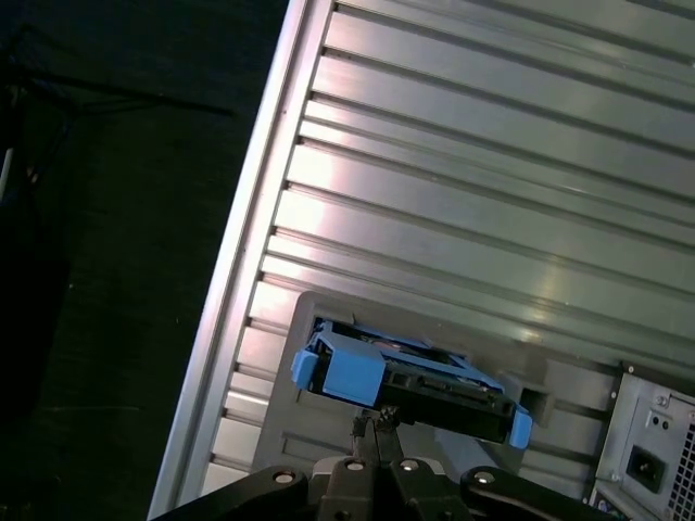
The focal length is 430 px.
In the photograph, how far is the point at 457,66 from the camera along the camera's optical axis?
363 millimetres

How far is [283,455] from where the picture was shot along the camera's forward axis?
34.3 cm

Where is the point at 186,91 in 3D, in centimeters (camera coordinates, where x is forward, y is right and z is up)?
(115.0, -43.6, 46.9)

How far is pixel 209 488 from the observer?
1.164 feet

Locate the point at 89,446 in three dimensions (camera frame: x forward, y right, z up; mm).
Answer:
(1126, -685, -481)

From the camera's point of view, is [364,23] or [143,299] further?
[143,299]

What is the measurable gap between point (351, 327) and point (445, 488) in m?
0.214

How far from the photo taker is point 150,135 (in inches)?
44.88

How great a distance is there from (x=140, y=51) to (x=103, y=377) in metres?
0.884

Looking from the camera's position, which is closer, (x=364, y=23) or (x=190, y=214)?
(x=364, y=23)

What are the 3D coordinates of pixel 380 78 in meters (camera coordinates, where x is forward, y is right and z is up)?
(0.363, 0.028, 0.158)

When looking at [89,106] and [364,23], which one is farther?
[89,106]

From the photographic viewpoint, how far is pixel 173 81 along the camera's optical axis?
3.781 ft

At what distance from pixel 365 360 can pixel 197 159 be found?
107.2 centimetres

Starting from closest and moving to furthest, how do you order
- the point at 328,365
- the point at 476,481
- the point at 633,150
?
the point at 476,481 → the point at 328,365 → the point at 633,150

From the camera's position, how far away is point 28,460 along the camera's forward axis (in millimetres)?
1116

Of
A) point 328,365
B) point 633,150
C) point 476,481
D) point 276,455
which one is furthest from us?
point 633,150

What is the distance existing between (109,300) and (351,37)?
1.037 m

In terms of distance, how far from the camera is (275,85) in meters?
0.361

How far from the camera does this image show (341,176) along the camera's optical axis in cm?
36.3

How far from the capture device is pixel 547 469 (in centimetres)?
36.5

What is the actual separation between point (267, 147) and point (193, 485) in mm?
291

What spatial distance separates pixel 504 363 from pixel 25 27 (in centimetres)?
147.0
